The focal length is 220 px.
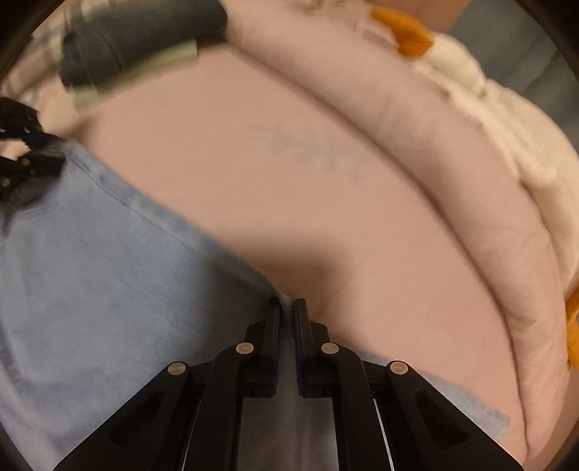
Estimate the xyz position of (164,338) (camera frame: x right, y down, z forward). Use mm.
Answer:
(-59, 44, 90)

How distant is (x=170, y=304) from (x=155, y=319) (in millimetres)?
11

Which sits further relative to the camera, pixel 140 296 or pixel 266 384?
pixel 140 296

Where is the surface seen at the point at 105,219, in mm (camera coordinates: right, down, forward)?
(-110, -16, 103)

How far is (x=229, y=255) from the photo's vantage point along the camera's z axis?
0.112 meters

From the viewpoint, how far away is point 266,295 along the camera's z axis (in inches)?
4.29

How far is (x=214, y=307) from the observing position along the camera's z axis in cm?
10.1

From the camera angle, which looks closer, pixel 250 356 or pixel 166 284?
pixel 250 356

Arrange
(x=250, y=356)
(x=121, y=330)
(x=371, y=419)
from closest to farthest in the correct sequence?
(x=371, y=419), (x=250, y=356), (x=121, y=330)

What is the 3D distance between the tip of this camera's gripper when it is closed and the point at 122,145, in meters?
0.182

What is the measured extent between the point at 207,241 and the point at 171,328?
4.8cm

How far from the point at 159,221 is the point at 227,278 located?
0.050m

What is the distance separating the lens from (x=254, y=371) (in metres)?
0.064

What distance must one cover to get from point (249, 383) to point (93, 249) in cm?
11.4

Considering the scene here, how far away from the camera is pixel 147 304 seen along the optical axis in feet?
0.307

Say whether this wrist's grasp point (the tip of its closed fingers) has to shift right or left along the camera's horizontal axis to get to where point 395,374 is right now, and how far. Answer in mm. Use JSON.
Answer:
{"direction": "right", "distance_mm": 33}

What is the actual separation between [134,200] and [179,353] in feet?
0.296

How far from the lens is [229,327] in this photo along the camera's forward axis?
0.099m

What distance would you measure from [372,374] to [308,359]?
0.075ft

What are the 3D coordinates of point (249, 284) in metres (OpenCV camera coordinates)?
(-0.019, 0.019, 0.109)

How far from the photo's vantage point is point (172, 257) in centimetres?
10.5

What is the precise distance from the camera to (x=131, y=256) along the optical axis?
0.099 m

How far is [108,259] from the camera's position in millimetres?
96

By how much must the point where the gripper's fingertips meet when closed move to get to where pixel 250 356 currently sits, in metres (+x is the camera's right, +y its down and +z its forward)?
(-0.013, -0.001, -0.063)

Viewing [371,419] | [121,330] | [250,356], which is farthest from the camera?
[121,330]
